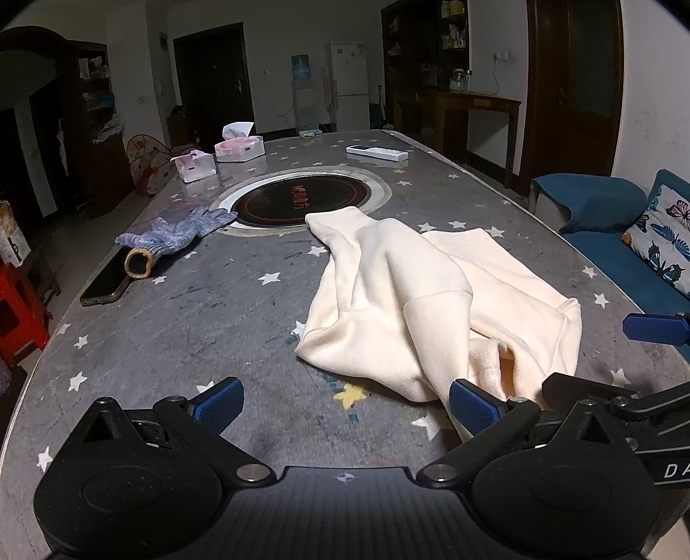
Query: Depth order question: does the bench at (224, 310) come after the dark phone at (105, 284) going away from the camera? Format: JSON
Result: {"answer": false}
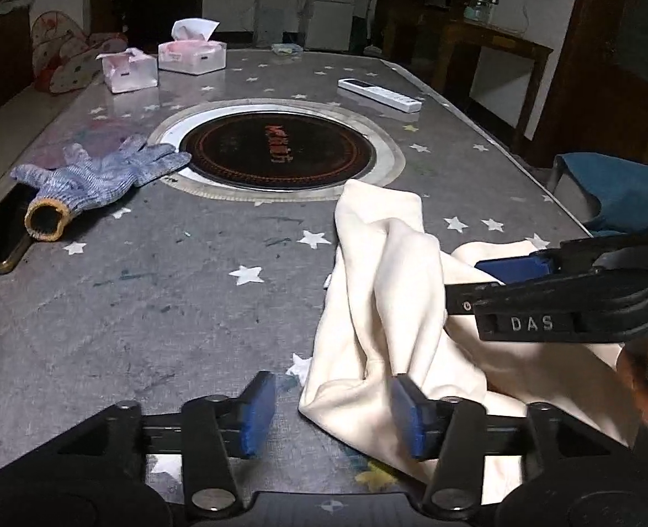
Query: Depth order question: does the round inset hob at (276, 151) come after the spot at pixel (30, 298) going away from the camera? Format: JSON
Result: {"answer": true}
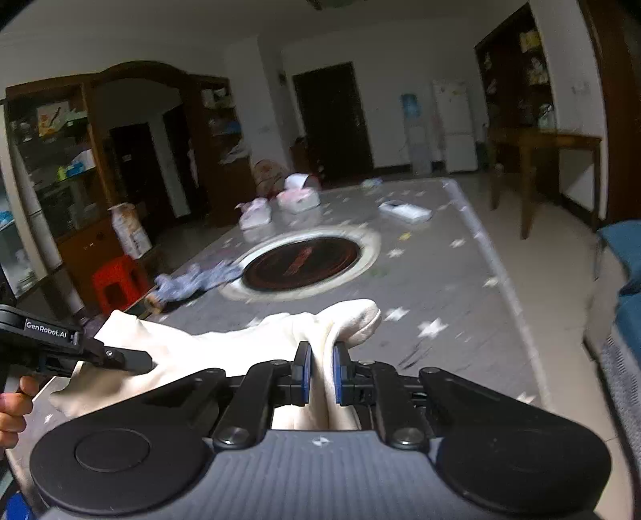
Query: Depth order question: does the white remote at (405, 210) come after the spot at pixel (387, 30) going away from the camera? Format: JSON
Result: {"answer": false}
